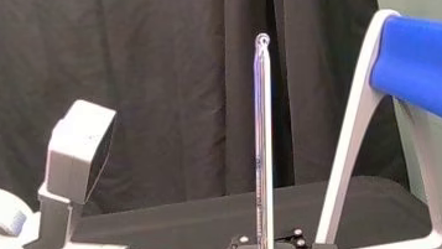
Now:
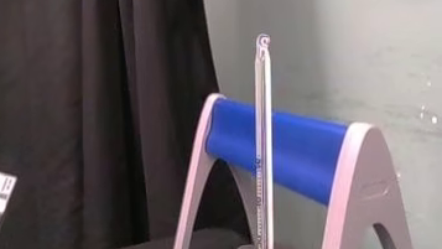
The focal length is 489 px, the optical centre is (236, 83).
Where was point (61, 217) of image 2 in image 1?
[205, 147]
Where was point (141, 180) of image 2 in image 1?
[287, 114]
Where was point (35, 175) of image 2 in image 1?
[178, 103]
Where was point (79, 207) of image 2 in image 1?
[223, 138]
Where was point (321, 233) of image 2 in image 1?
out of view
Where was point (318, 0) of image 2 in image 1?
out of view
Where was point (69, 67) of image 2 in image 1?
out of view
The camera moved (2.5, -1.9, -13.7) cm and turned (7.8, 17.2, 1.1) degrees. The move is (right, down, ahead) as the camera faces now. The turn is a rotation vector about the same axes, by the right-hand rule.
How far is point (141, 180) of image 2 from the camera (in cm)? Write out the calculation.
Match in image 1: (287, 114)
Lens distortion: small
With the camera's turn undone = (287, 114) rotated by (-7.8, -17.2, -1.1) degrees = (139, 184)
Parallax in y = 184 - 180 = 4 px, too small to triangulate
Estimated depth ≈ 118.1 cm
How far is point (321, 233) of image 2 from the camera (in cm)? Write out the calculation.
Match in image 1: out of view, so can't triangulate
Estimated depth ≈ 112.5 cm
